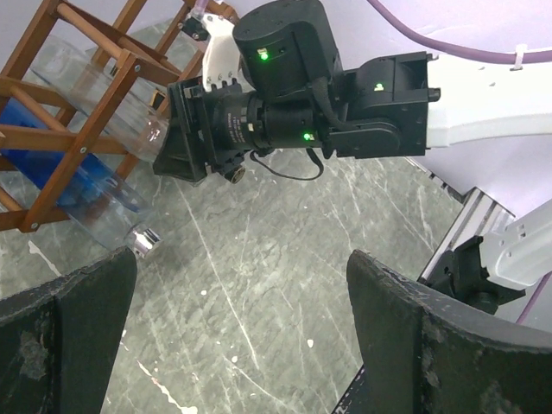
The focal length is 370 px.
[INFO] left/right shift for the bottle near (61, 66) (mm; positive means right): -232
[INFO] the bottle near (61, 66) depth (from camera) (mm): 448
